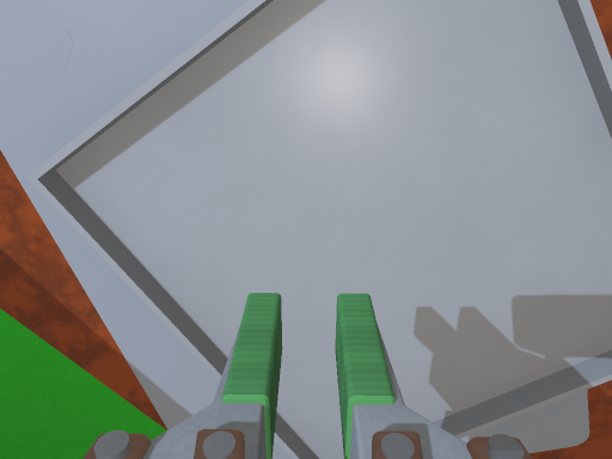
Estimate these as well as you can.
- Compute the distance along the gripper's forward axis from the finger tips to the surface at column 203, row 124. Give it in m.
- Looks like 0.105 metres.
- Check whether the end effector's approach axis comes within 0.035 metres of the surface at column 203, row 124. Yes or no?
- no
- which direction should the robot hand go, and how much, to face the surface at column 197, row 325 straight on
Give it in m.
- Move 0.061 metres to the left and 0.079 metres down.
